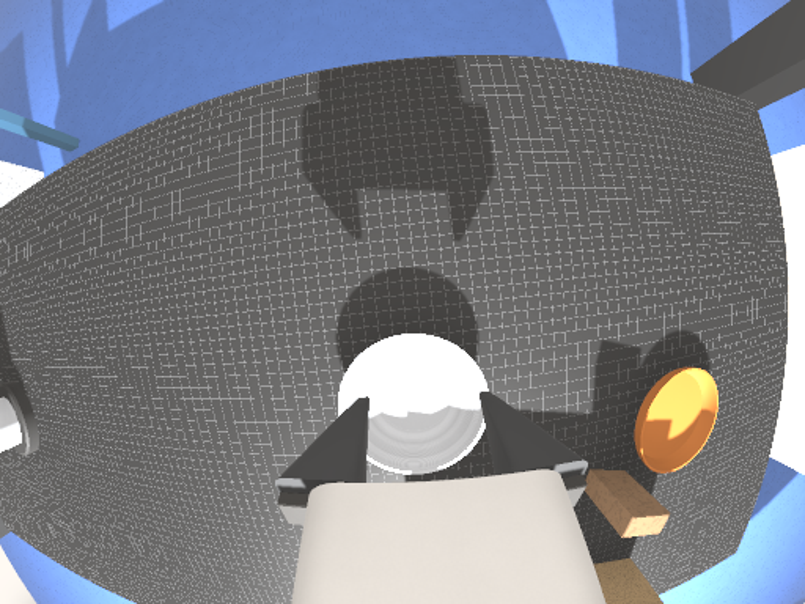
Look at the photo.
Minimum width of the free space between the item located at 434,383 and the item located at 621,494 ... 4.0 in
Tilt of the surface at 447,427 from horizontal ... 34°
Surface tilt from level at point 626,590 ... 90°
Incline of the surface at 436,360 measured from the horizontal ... 35°
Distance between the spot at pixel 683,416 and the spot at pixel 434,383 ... 8.1 in
